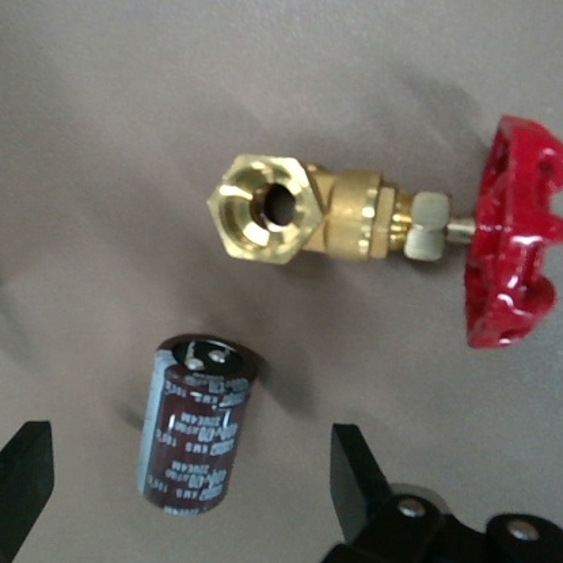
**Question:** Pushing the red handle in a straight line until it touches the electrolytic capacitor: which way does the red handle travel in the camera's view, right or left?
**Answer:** left

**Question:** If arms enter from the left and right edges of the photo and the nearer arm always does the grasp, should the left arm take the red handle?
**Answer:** no

